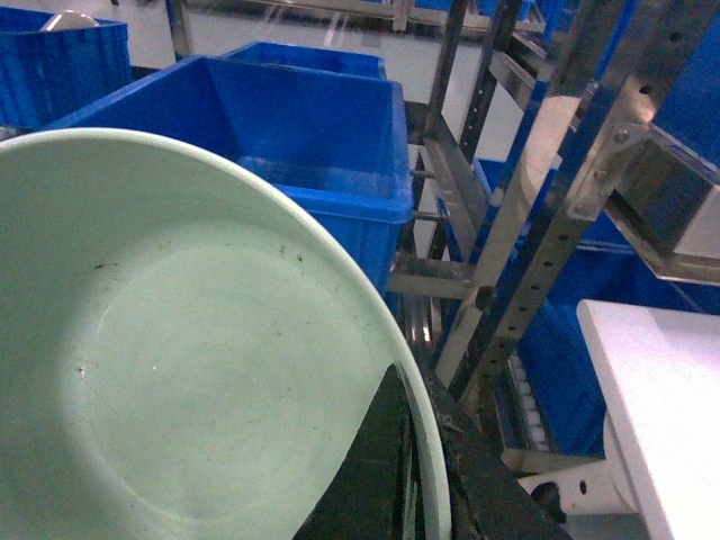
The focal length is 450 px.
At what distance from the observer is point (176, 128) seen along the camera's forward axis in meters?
0.663

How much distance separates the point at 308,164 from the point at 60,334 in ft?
2.542

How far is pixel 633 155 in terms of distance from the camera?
507 millimetres

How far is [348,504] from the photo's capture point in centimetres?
6.2

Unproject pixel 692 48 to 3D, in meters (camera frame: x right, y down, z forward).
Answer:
(0.314, -0.223, 0.433)

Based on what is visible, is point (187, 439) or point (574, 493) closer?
point (187, 439)

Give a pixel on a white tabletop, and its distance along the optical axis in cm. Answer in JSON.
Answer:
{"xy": [664, 394], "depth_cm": 45.2}

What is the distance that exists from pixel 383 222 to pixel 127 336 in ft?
0.988

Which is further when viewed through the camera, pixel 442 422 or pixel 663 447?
pixel 663 447

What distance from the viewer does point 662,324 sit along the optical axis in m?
0.521

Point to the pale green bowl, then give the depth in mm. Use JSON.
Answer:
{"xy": [192, 372], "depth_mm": 115}

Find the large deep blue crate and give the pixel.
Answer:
(305, 125)

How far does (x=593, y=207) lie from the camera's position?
1.846ft

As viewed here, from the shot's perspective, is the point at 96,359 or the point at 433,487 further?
the point at 96,359

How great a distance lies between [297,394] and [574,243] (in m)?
0.588

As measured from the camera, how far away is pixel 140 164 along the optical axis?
0.078 meters

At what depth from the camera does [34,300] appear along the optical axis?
107 mm

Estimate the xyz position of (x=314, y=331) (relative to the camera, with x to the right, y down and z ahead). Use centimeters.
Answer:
(-1.3, 1.2, 10.4)

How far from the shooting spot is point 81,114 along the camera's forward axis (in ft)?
1.520

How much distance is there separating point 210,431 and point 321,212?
0.290 meters
